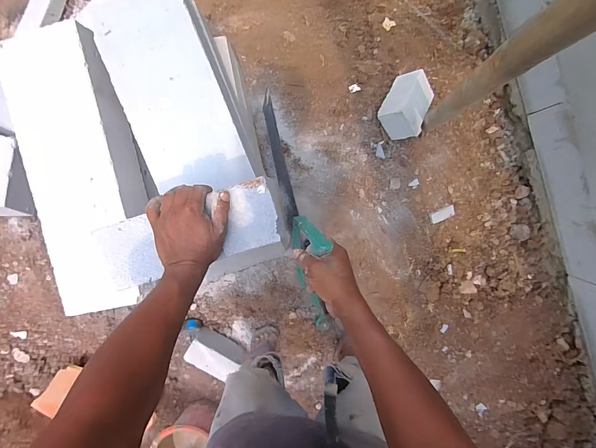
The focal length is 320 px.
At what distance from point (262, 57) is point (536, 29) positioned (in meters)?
0.81

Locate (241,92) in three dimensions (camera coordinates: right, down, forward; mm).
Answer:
(-165, -382, 936)

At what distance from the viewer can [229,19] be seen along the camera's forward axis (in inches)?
42.84

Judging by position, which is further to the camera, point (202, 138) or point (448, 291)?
point (448, 291)

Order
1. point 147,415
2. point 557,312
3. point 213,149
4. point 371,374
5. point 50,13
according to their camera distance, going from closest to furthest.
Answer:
point 147,415
point 371,374
point 213,149
point 50,13
point 557,312

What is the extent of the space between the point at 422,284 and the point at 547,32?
99.5 cm

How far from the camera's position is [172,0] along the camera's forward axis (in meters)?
0.65

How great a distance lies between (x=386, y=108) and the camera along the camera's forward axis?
113.7 cm

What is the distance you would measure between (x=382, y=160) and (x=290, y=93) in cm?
42.9

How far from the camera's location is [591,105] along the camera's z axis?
942 mm

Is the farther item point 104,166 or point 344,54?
point 344,54

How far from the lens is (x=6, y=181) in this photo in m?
0.88

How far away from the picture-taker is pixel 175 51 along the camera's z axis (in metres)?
0.66

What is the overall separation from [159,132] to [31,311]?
2.642ft

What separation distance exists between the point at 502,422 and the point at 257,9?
1.89 m

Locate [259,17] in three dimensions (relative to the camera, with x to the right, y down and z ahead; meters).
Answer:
(-0.129, -0.698, 1.092)

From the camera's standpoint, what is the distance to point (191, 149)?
2.228 ft

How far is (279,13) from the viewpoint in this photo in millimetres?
1117

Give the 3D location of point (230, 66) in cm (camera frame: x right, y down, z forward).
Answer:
(-18.5, -42.8, 87.8)

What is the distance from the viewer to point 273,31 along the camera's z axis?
1077 mm

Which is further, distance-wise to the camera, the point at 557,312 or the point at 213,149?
the point at 557,312

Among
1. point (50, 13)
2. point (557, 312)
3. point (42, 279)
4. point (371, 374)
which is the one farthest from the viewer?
point (557, 312)

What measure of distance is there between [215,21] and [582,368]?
6.325 feet
